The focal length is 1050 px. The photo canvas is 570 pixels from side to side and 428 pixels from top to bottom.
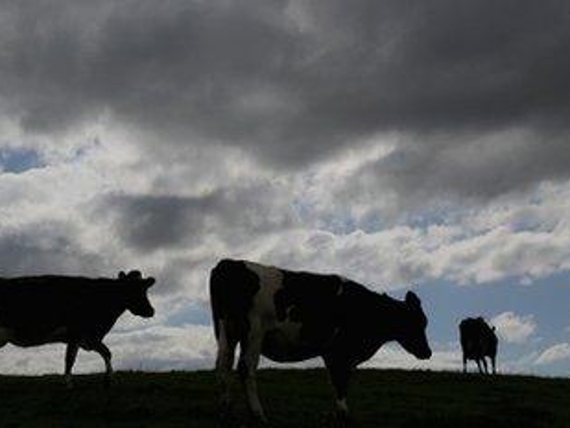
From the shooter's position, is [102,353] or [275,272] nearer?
[275,272]

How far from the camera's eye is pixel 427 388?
27.5 m

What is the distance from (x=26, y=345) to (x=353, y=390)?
7.97 m

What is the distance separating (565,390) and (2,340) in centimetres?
1517

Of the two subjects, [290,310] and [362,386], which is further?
[362,386]

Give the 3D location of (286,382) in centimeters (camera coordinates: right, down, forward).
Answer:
(5, 449, 2794)

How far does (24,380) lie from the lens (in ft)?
86.1

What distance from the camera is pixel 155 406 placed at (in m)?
20.1

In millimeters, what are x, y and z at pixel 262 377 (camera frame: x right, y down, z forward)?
(-624, 4600, 29604)

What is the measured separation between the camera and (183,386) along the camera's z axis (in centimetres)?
2491

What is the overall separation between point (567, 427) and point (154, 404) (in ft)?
26.2

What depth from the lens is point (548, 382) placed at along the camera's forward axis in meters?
31.2

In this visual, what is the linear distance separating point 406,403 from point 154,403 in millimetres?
5920

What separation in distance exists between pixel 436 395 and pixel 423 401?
167cm

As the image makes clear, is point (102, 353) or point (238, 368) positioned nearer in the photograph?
point (238, 368)

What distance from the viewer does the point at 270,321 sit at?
58.4ft

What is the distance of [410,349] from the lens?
70.5ft

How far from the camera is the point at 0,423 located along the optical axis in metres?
17.5

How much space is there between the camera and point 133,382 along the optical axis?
25.9 m

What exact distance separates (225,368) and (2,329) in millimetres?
8516

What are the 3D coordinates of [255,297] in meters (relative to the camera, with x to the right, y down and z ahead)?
(-0.50, 1.42, 17.73)
